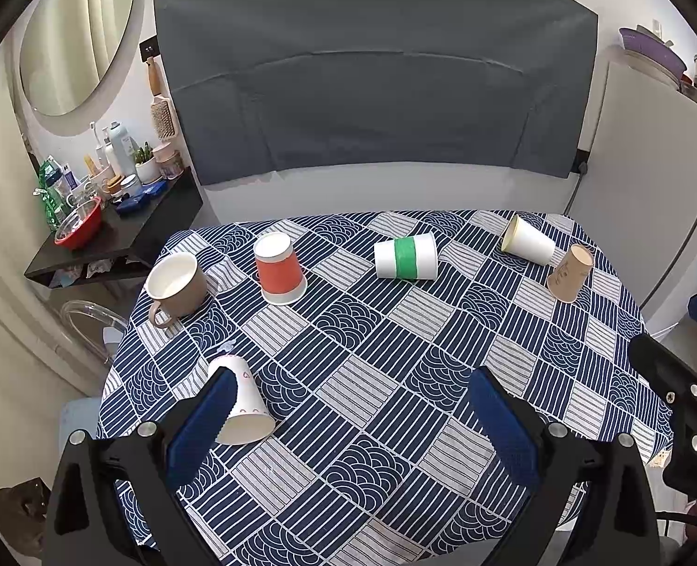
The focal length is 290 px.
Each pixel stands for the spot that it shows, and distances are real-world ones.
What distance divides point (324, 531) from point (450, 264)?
422mm

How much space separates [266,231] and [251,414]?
0.373m

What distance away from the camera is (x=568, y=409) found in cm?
27.6

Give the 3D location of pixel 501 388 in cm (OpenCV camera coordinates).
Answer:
(5.5, 3.8, 8.8)

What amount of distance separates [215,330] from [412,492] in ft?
1.106

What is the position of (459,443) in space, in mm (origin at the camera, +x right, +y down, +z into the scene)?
(128, 184, 274)

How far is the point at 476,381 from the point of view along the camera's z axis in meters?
0.102

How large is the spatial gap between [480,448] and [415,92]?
0.715 meters

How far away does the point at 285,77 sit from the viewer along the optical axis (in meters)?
0.530

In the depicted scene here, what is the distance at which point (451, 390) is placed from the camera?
1.046 ft

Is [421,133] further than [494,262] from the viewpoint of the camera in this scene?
Yes

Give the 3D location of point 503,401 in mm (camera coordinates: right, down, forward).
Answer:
(53, 40, 81)

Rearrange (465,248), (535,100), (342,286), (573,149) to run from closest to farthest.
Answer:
1. (342,286)
2. (465,248)
3. (535,100)
4. (573,149)

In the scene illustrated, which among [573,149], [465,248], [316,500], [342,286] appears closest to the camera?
[316,500]

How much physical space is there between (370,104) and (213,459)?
2.453 ft

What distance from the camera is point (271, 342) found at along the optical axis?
38.0 cm

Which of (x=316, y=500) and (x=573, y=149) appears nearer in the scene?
(x=316, y=500)

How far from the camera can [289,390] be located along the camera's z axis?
33.2 cm

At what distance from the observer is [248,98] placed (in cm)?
55.9

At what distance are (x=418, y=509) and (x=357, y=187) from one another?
2.449ft

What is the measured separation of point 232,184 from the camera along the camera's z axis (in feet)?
2.440

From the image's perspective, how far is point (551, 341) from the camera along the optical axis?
1.151 ft

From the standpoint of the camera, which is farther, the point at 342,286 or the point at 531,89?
the point at 531,89
